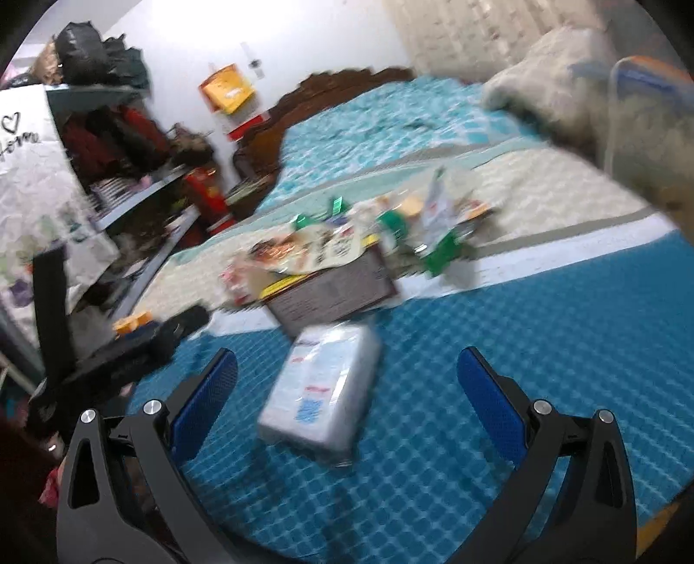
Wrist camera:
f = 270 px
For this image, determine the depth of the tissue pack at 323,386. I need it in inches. About 6.5 inches.
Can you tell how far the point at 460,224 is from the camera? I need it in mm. About 261 millimeters from the camera.
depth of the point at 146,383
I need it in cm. It's about 31.7 centimeters away.
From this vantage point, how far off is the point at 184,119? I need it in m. Depth: 1.780 meters.
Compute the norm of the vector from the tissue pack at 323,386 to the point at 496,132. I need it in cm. Somewhere around 73.9 centimeters.
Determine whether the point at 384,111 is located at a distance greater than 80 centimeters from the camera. Yes
